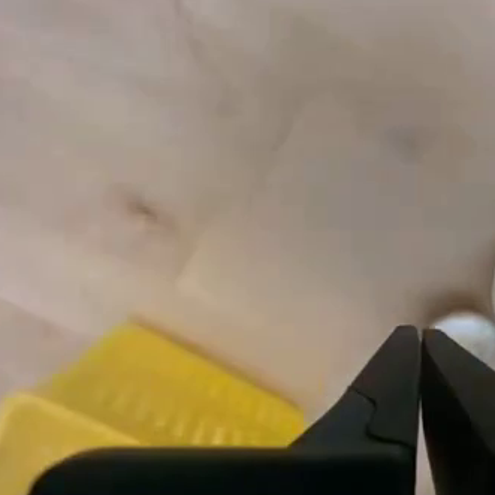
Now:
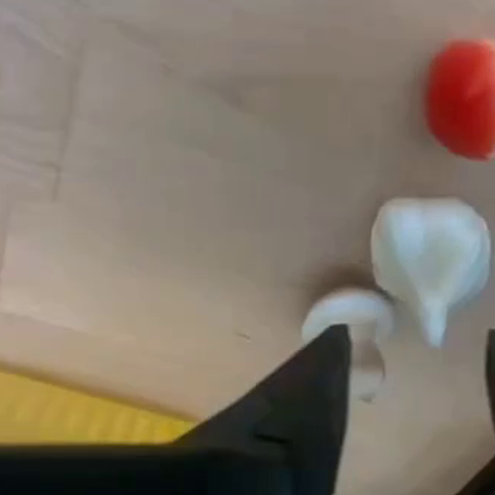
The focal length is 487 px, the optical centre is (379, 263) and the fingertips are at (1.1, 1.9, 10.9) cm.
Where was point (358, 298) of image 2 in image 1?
[475, 319]
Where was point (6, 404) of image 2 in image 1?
[168, 367]
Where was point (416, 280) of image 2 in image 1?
out of view
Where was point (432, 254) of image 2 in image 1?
out of view
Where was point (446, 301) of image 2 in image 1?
out of view
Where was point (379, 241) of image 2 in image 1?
out of view
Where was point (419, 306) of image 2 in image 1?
out of view
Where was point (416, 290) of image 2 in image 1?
out of view
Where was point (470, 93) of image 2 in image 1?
out of view
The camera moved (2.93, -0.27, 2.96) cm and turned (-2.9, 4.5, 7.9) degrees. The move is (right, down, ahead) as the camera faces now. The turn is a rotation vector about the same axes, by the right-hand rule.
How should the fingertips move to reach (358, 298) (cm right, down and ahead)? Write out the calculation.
Match in image 1: (475, 319)
Lens distortion: small
Without the rotation = (475, 319) rotated by (2.9, -4.5, -7.9) degrees = (441, 283)
Parallax in x = 441 - 358 = 83 px
Pixels from centre = 441 - 379 = 62 px
Depth = (focal length * move right - pixels from centre * move ahead) / parallax = (487 * 2.93 - 62 * 2.96) / 83 = (1426.91 - 183.52) / 83 = 1243.39 / 83 = 15.0 cm
Right of the camera = (x - centre x) * depth / focal length = (358 - 379) * 15.0 / 487 = -0.6 cm
Down from the camera = (y - centre y) * depth / focal length = (298 - 263) * 15.0 / 487 = 1.1 cm
Offset = (right, down, depth) - fingertips = (-0.6, 1.1, 15.0) - (1.1, 1.9, 10.9) = (-1.7, -0.8, 4.1) cm
Between the fingers? no
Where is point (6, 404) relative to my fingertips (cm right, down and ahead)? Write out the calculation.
Match in image 1: (168, 367)
Lens distortion: small
Without the rotation = (168, 367) rotated by (2.9, -4.5, -7.9) degrees = (139, 376)
Parallax in x = 139 - 6 = 133 px
Pixels from centre = 139 - 379 = -240 px
Depth = (focal length * move right - pixels from centre * move ahead) / parallax = (487 * 2.93 - (-240) * 2.96) / 133 = (1426.91 - (-710.4)) / 133 = 2137.31 / 133 = 16.1 cm
Right of the camera ≈ -12.5 cm
Down from the camera ≈ 4.7 cm
Offset = (right, down, depth) - fingertips = (-12.5, 4.7, 16.1) - (1.1, 1.9, 10.9) = (-13.6, 2.8, 5.2) cm
Between the fingers? no
